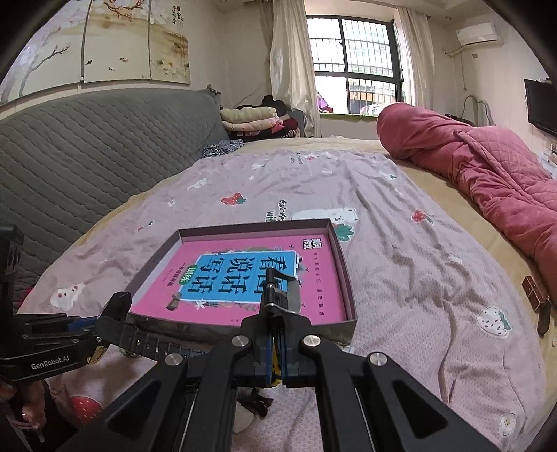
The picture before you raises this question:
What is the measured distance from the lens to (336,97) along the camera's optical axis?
277.5cm

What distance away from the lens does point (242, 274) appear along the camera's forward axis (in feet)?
1.007

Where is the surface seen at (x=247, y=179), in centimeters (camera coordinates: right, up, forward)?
(-9.8, 21.4, 69.3)

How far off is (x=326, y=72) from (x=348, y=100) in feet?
1.945

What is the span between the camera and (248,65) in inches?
81.38

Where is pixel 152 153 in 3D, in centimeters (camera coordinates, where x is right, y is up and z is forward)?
(-63.5, 46.0, 88.8)

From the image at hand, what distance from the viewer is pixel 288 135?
1.845 metres

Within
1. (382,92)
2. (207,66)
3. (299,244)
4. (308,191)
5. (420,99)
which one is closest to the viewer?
(299,244)

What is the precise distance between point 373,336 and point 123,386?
0.957 feet

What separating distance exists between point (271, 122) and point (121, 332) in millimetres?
1948

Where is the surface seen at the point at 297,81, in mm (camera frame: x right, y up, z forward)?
(260, 2008, 2090)

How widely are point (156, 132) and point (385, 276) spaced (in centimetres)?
120.3

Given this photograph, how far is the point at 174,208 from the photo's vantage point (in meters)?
0.576

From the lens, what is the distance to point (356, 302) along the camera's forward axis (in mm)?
241

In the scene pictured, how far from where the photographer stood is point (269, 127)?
5.607 feet

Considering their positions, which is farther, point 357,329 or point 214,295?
point 214,295

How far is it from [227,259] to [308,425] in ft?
0.894

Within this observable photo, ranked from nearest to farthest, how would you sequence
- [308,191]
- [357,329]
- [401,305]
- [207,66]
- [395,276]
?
[357,329] → [401,305] → [395,276] → [308,191] → [207,66]

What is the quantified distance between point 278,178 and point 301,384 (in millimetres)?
658

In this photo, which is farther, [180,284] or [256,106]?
[256,106]

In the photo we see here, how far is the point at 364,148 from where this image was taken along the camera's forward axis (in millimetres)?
1144

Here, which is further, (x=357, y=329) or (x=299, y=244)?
(x=299, y=244)

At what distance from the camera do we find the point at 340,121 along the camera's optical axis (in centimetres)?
245.8
